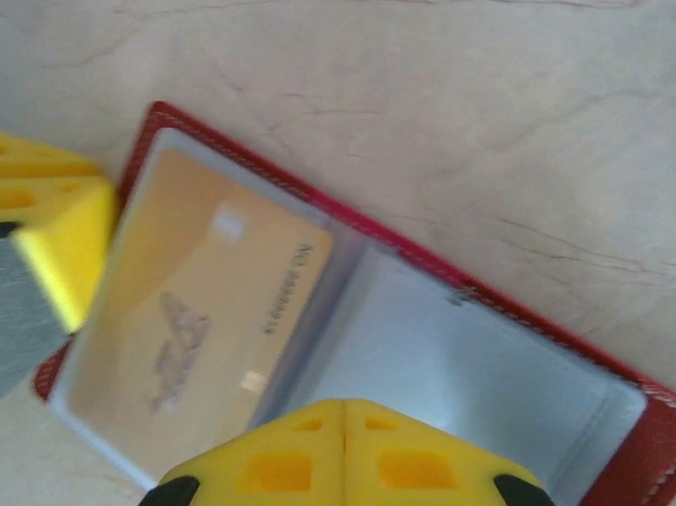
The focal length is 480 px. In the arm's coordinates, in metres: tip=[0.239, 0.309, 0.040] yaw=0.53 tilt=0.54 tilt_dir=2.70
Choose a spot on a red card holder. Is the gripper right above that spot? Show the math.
Red card holder: pixel (675, 433)
Going straight down, the gripper lands at: (371, 393)
Error right in the picture: about 0.064 m
Error up in the picture: about -0.004 m
Picture right, in the arm's axes = (cos(yaw), sin(yaw)) = (cos(0.53), sin(0.53)) = (0.863, 0.506)
Picture up, in the arm's axes = (-sin(yaw), cos(yaw)) = (-0.506, 0.863)
Move = error right * picture right + error up * picture up = 0.064 * (0.863, 0.506) + (-0.004) * (-0.506, 0.863) = (0.057, 0.029) m
Goal = tip + move = (0.239, 0.309) + (0.057, 0.029) = (0.296, 0.338) m
Length of the move = sqrt(0.057^2 + 0.029^2) = 0.064 m
Lined up (within 0.02 m)? 0.064 >= 0.02, so no
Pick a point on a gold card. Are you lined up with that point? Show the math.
Gold card: pixel (215, 269)
Going straight down, the gripper lands at: (371, 393)
Error right in the picture: about -0.041 m
Error up in the picture: about 0.029 m
Picture right, in the arm's axes = (cos(yaw), sin(yaw)) = (cos(0.53), sin(0.53)) = (0.863, 0.506)
Picture up, in the arm's axes = (-sin(yaw), cos(yaw)) = (-0.506, 0.863)
Move = error right * picture right + error up * picture up = -0.041 * (0.863, 0.506) + 0.029 * (-0.506, 0.863) = (-0.050, 0.004) m
Goal = tip + move = (0.239, 0.309) + (-0.050, 0.004) = (0.189, 0.313) m
Length of the move = sqrt((-0.050)^2 + 0.004^2) = 0.050 m
Lined up (within 0.02 m)? 0.050 >= 0.02, so no
